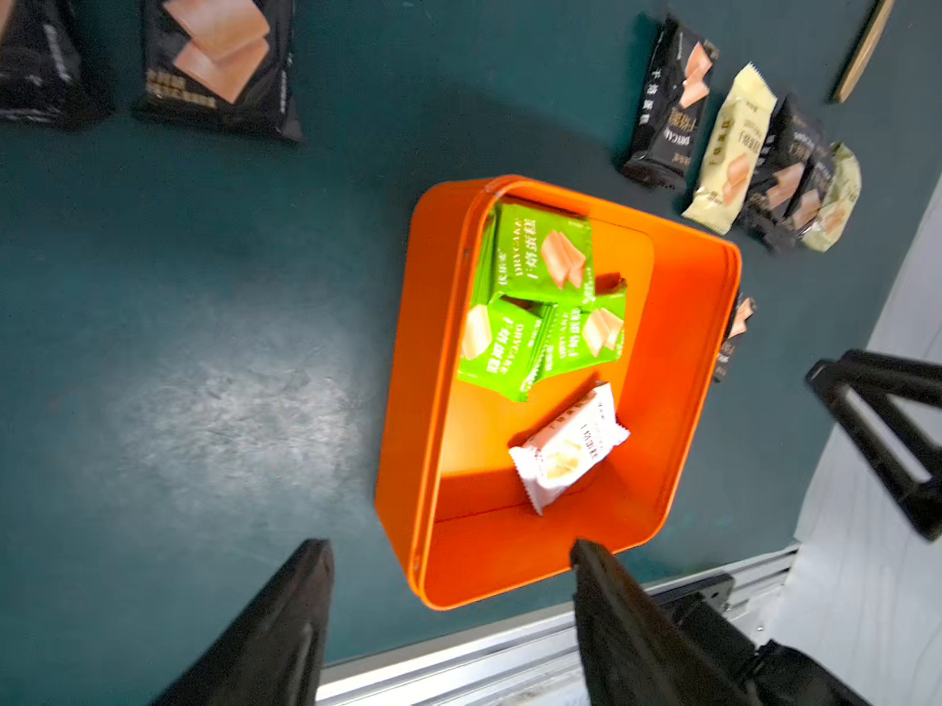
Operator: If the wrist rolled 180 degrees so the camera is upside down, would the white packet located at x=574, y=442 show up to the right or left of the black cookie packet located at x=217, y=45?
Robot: left
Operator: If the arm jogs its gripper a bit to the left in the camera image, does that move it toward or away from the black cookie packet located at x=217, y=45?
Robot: toward
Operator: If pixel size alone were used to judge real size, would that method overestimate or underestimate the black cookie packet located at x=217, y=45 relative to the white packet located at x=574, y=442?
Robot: overestimate
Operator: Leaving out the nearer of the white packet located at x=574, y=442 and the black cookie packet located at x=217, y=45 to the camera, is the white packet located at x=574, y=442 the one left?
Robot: yes
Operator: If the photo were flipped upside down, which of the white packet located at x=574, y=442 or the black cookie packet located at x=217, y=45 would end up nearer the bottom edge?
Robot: the black cookie packet
